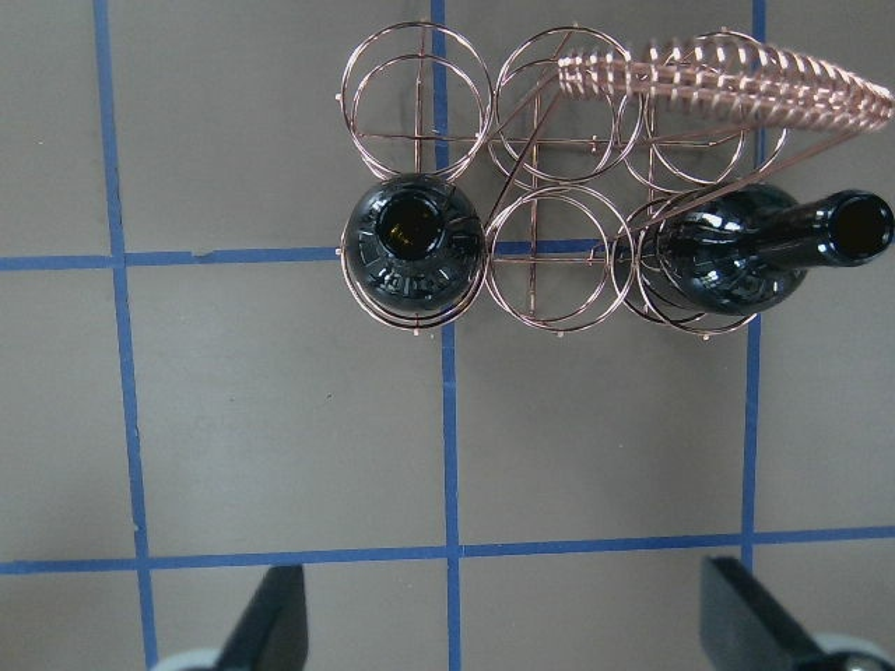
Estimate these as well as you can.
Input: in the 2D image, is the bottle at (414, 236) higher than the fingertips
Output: yes
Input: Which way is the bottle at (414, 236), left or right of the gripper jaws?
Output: left
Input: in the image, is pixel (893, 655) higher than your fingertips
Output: no
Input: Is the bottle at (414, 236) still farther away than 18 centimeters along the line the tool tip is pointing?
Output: no
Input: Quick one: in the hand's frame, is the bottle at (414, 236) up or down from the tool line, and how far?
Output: 8.7 centimeters up
